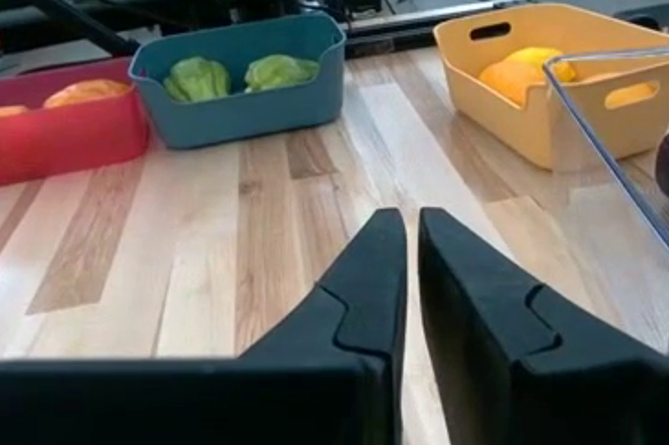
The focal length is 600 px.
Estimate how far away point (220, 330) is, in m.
0.341
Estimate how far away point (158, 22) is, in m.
1.005
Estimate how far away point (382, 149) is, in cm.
52.7
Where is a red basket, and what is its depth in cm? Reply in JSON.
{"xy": [35, 147], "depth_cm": 53.1}
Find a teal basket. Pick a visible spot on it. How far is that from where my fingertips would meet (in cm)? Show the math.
Where the fingertips would meet: pixel (412, 241), depth ≈ 10.9 cm
Teal basket: pixel (241, 108), depth ≈ 55.1 cm
Forward = object depth - fingertip depth = 55.1 - 10.9 = 44.2 cm
Right of the fingertips ≈ -11.5 cm
Down from the fingertips ≈ -4.6 cm
Straight-line distance = √(forward² + right² + down²) = √(44.2² + (-11.5)² + (-4.6)²) = 45.9 cm
